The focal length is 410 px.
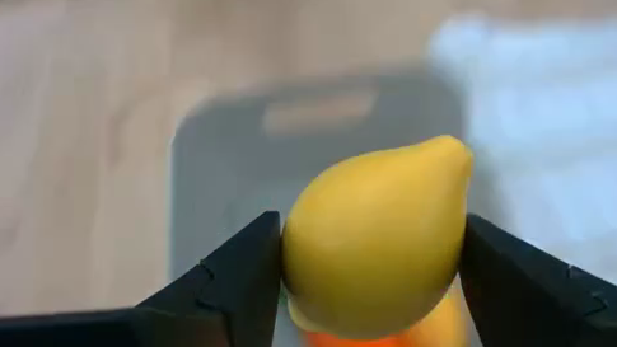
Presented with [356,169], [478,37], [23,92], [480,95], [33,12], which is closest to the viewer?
[356,169]

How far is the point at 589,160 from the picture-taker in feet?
0.740

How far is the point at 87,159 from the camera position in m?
0.286

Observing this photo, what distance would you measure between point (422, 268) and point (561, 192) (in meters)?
0.181

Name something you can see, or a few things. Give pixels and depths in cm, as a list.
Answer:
- lemon (375,238): 7.5 cm

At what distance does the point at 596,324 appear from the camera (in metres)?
0.055

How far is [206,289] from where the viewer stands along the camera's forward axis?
6.8 centimetres

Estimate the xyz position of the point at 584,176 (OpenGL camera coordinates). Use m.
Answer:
(0.157, -0.002, -0.220)

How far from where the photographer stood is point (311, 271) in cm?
8.2

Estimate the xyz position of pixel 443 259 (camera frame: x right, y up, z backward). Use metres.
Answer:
(0.027, -0.017, -0.081)

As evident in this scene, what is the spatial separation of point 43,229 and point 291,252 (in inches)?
9.34

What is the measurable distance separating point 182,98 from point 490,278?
0.865ft

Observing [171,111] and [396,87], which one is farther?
[171,111]

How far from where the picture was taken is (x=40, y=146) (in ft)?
0.970

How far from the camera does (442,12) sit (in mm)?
319

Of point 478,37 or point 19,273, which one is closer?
point 19,273

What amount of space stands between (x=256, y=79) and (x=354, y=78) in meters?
0.072

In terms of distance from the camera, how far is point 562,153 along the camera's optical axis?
0.230 metres
